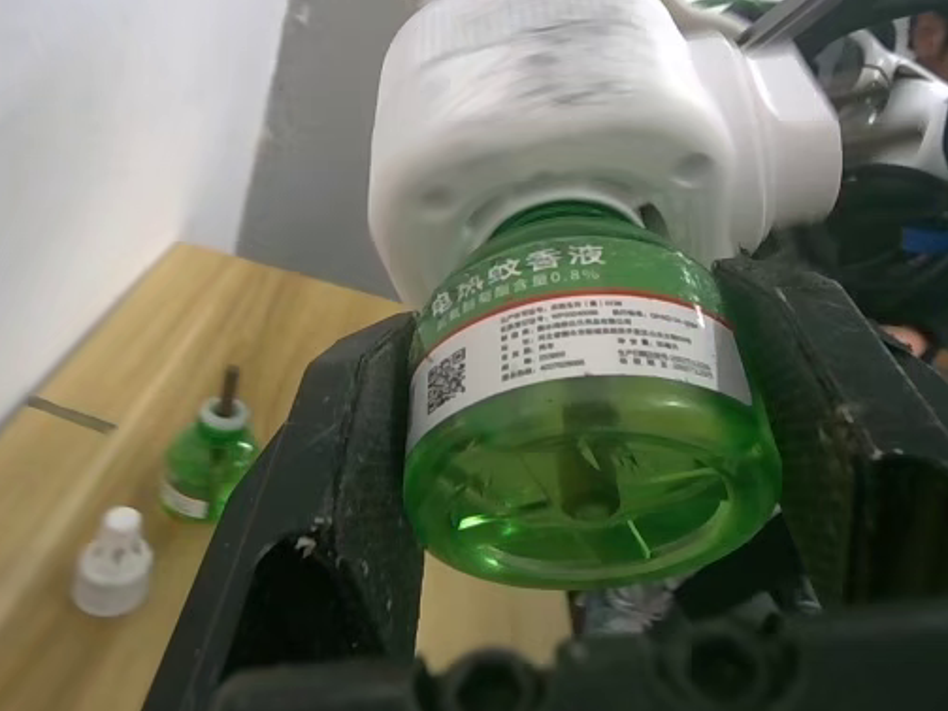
At what distance from the camera does the green liquid bottle located at (575,402) appear? Measure in mm. Answer in a sentence.
Measured from the camera, the green liquid bottle located at (575,402) is 72 mm away.
How wide does the hand have to open to take the small white cap located at (108,561)? Measure in mm. Answer in a sentence.
The small white cap located at (108,561) is roughly 27 mm across.
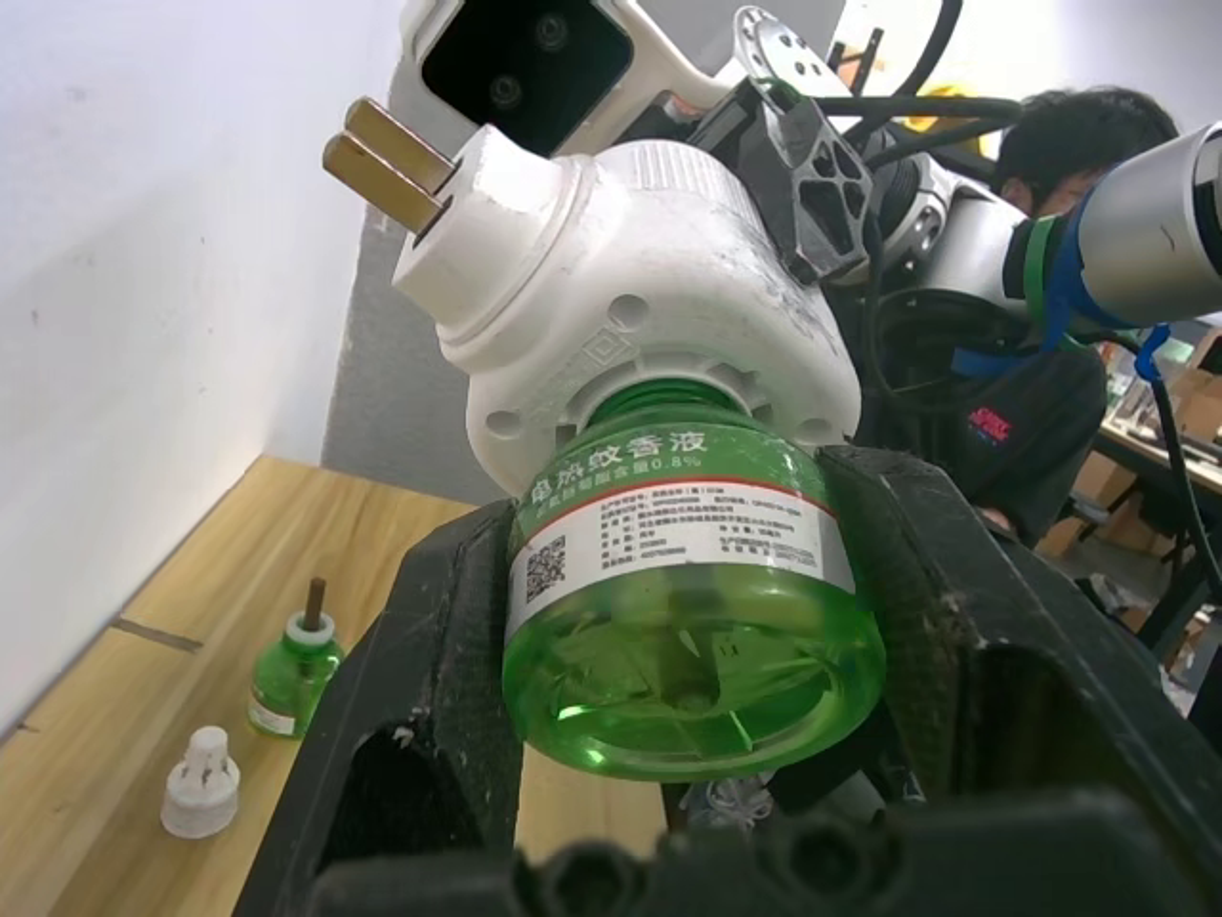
At what distance from the camera does the bare wick located at (316,604) appear? Measure in mm. Answer in a sentence.
Measured from the camera, the bare wick located at (316,604) is 332 mm away.
How wide does the hand have to open to take the white cap located at (201,784)? Measure in mm. Answer in a sentence.
The white cap located at (201,784) is roughly 25 mm across.
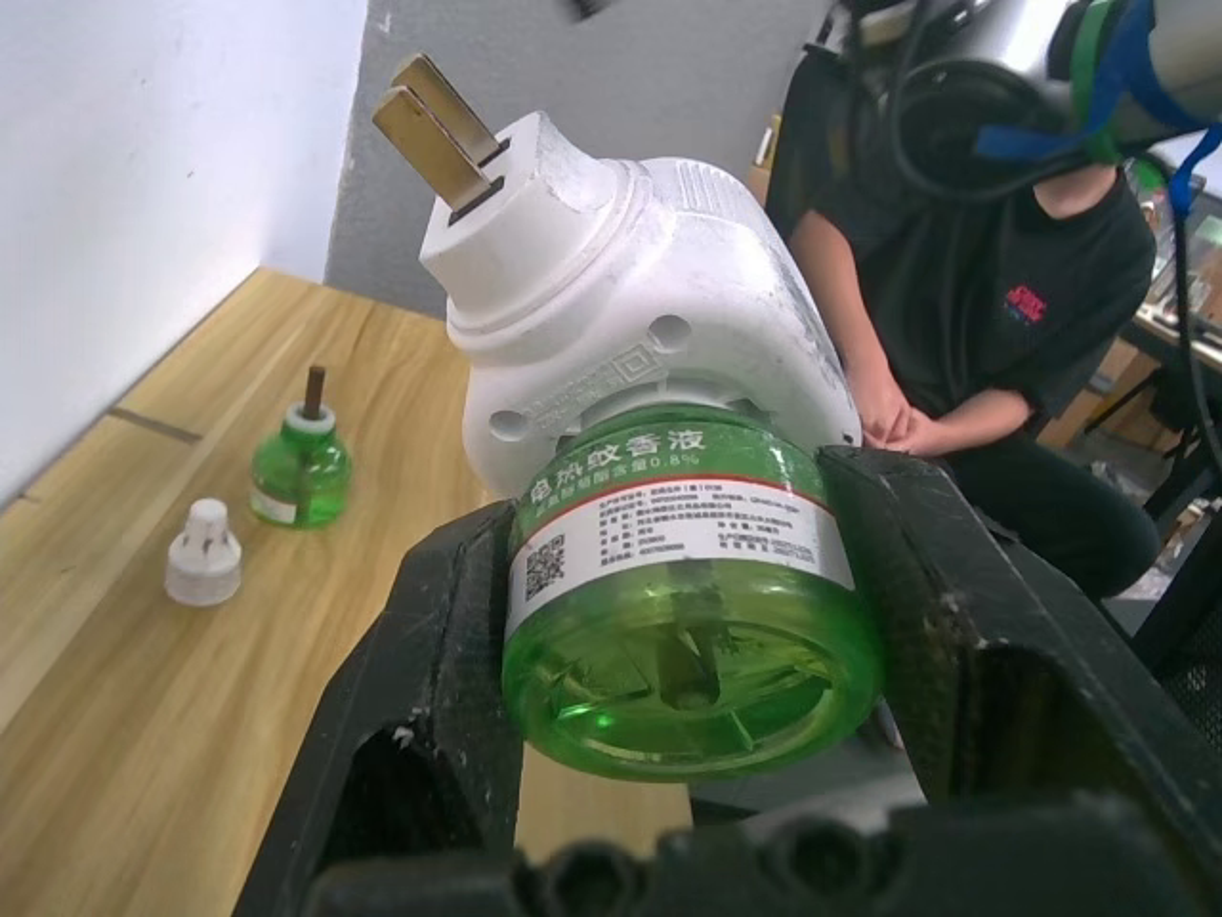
At what distance from the camera does the plug prongs located at (440,130) appear? Measure in mm. Answer in a sentence.
Measured from the camera, the plug prongs located at (440,130) is 100 mm away.
How wide does the hand have to open to take the green liquid bottle located at (680,614)? Measure in mm. Answer in a sentence.
The green liquid bottle located at (680,614) is roughly 36 mm across.
